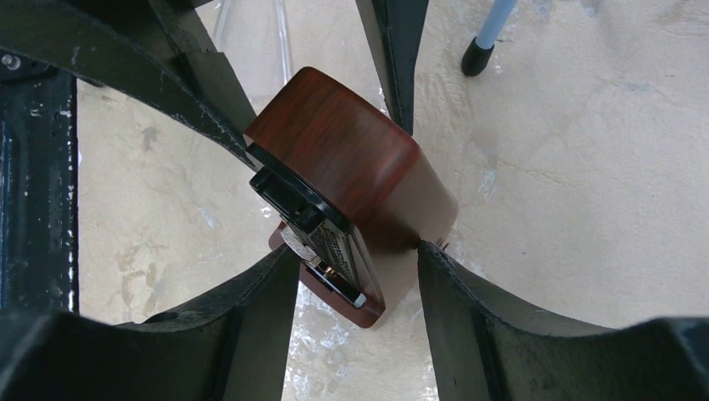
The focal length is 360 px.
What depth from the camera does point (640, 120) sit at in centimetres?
27.0

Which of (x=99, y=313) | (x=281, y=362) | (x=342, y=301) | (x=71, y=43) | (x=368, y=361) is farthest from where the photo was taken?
(x=99, y=313)

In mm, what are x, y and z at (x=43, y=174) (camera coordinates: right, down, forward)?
(-283, -28, 320)

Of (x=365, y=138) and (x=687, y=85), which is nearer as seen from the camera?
(x=365, y=138)

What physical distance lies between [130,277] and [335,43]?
0.856 ft

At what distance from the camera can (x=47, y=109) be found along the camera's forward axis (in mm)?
329

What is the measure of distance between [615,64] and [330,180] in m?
0.301

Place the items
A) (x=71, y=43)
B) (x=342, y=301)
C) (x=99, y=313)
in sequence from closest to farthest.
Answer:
(x=71, y=43) < (x=342, y=301) < (x=99, y=313)

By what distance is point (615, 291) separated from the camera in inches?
10.02

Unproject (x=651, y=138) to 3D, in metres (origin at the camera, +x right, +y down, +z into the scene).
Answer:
(0.217, -0.050, 0.268)

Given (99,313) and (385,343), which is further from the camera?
(99,313)

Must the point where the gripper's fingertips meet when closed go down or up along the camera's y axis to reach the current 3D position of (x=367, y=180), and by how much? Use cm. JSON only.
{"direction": "up", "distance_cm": 3.2}

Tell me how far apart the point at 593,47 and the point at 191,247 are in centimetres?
36.0

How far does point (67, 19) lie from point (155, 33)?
0.026 metres

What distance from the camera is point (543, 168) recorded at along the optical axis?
27.3 centimetres

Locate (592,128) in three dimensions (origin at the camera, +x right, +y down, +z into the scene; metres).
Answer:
(0.176, -0.059, 0.274)

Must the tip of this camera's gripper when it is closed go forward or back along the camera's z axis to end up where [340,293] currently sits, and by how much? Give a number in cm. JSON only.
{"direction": "forward", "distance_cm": 6.3}

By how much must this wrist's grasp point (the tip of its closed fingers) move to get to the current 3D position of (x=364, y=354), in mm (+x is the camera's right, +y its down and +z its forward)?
(5, 84, 120)

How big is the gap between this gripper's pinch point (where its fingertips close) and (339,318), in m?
0.140

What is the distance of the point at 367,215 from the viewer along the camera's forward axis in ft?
0.286

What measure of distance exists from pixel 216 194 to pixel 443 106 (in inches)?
7.82

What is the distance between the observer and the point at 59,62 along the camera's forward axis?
0.282 ft

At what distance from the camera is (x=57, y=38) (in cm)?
8.1

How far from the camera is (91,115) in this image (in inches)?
12.86

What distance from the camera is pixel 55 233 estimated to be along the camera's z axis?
12.20 inches

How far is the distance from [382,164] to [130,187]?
30.5 centimetres

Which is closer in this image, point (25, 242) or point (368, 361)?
point (368, 361)
